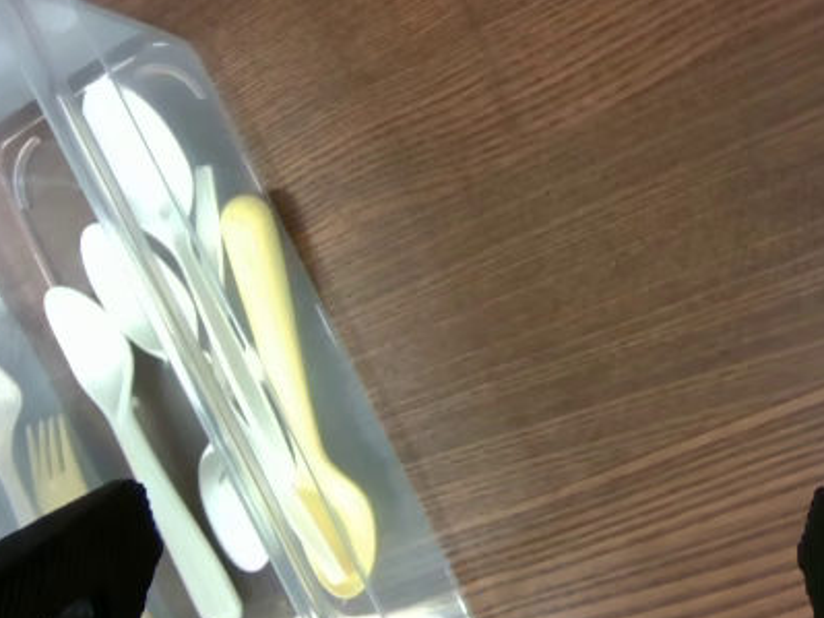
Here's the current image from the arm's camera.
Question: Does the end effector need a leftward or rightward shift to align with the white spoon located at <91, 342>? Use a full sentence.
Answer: To grasp the white spoon located at <91, 342>, the jaws have to slide left.

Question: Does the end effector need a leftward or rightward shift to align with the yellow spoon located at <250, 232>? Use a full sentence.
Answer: To grasp the yellow spoon located at <250, 232>, the jaws have to slide left.

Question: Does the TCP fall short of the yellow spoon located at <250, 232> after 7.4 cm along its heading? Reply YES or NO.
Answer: YES

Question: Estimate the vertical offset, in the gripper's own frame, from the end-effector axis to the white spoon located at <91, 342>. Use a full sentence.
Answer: The up/down offset of the white spoon located at <91, 342> from the tool axis, in the end effector's frame, is 0.07 m down.

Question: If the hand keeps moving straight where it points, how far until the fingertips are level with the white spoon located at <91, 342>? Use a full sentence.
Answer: Along the gripper's pointing direction, the white spoon located at <91, 342> lies ahead of the fingertips by 0.16 m.

